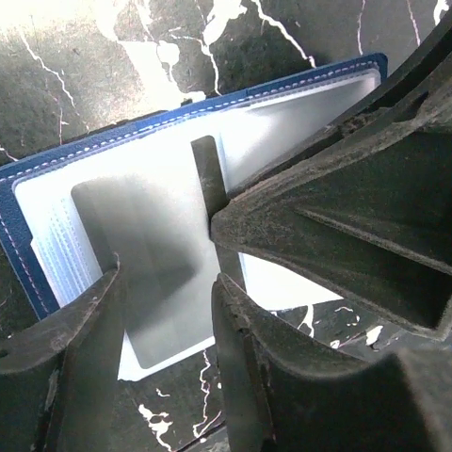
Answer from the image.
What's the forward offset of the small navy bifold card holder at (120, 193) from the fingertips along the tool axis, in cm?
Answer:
2.0 centimetres
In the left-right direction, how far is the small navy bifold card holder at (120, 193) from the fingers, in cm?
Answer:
1.6 centimetres to the left
